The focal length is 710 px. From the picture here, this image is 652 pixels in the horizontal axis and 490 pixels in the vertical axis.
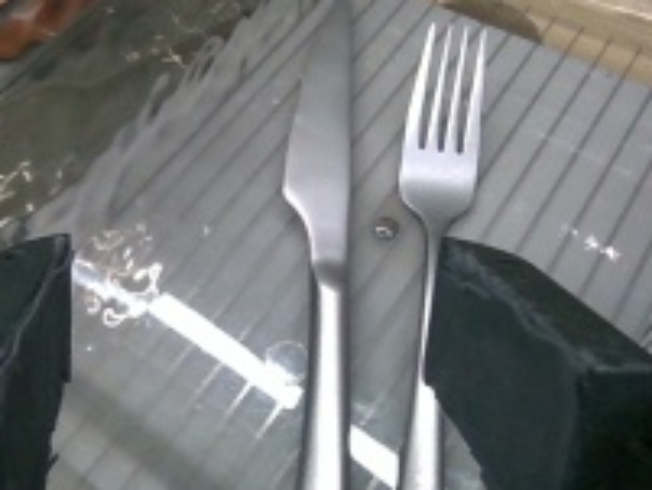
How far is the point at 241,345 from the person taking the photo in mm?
203

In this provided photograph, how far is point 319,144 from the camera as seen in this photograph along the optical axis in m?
0.240

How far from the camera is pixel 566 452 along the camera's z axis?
0.250 ft

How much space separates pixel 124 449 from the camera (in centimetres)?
18.6

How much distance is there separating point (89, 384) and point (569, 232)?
15.0 centimetres

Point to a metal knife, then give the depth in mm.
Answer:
[322, 170], 234 mm

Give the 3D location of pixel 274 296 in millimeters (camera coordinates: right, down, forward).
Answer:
(-16, 15, 212)

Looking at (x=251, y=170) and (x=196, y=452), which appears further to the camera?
(x=251, y=170)

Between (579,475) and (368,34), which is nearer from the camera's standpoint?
(579,475)

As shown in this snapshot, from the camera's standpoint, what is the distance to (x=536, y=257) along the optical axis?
0.740 feet

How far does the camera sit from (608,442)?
0.248 feet

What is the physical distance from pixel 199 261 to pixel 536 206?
106 mm

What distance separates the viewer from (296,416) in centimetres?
19.4

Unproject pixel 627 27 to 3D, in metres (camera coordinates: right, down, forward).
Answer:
(0.105, -0.078, 0.277)

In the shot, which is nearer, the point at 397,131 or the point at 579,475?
the point at 579,475

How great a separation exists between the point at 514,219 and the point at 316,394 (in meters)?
0.085

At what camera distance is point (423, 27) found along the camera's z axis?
275 millimetres

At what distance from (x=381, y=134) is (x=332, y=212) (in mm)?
39
